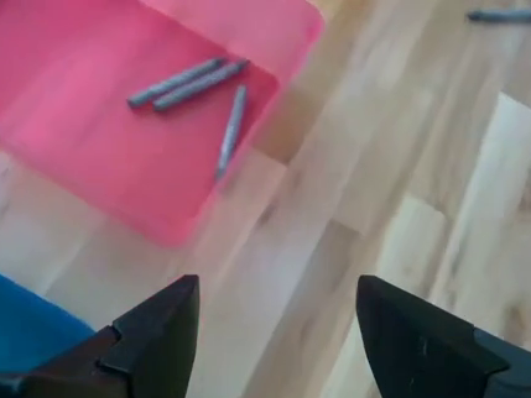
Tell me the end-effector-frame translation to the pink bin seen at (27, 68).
17.5 cm left; 6.5 cm up; 22.0 cm forward
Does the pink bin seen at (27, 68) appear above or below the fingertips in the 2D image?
above
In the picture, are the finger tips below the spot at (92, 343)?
no
